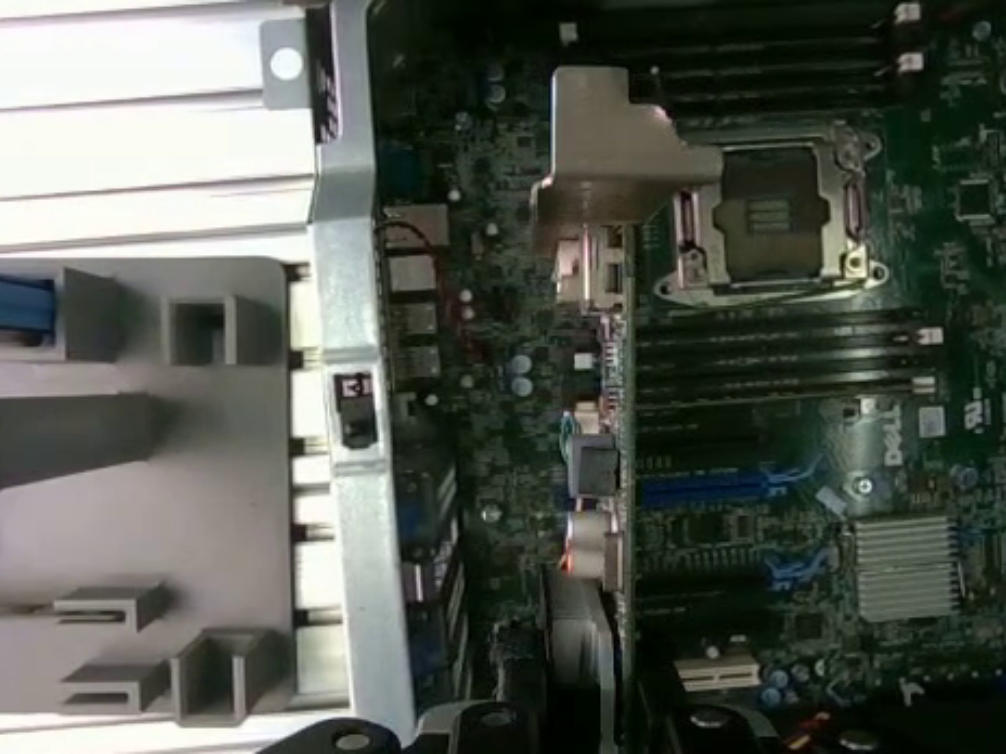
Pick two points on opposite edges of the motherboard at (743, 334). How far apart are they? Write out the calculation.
Actual size ≈ 26.0 cm
Endpoints: (726, 112), (774, 706)
Size in pixels = sqrt((774 - 726)^2 + (706 - 112)^2) = 596 px
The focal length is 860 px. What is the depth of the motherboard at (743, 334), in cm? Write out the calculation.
Depth = focal length * actual size / size in pixels = 860 * 26.0 / 596 = 37.5 cm
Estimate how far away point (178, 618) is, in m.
0.388
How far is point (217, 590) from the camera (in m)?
0.389
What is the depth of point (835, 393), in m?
0.373
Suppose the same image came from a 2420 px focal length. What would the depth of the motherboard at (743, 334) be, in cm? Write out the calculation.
Depth = focal length * actual size / size in pixels = 2420 * 26.0 / 596 = 105.6 cm
